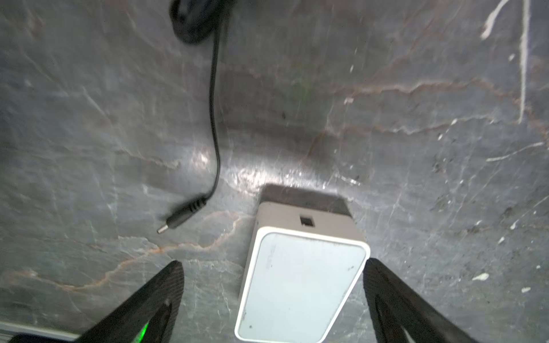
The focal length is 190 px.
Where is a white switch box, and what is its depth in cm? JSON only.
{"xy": [309, 249], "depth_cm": 11.4}
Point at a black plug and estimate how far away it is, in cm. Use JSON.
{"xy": [186, 212], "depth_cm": 12.3}
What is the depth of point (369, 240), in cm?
14.2
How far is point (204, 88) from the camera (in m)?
0.098
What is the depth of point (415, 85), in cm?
10.2
